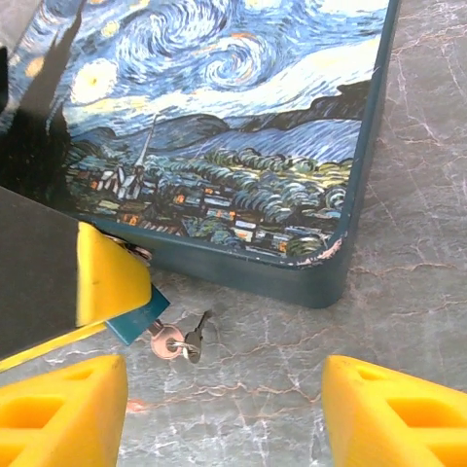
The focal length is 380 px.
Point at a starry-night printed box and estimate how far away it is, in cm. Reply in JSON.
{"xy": [230, 126], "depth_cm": 13.0}
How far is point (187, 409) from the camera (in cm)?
17.9
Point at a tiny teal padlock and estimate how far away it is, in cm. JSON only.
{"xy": [136, 318], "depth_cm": 15.6}
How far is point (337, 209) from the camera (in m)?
0.106
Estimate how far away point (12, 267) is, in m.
0.112
